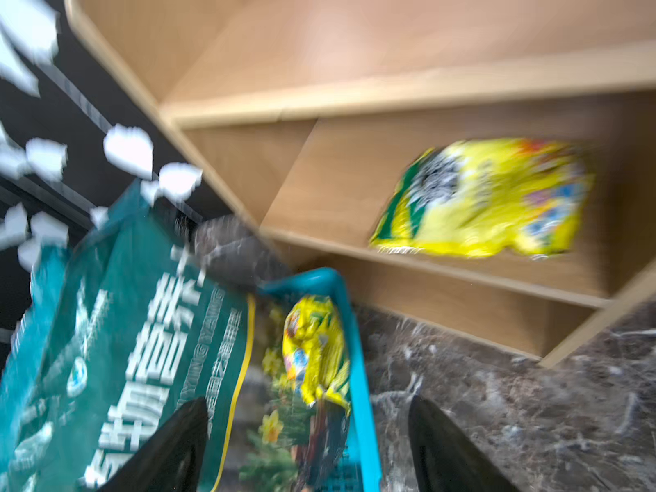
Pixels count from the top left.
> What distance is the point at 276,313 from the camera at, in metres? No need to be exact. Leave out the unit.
0.27
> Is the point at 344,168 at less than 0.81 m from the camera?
yes
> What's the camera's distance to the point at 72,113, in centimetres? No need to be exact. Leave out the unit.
45
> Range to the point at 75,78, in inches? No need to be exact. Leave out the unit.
16
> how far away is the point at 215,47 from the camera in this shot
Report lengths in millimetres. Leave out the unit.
233
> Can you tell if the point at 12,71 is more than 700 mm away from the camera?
no
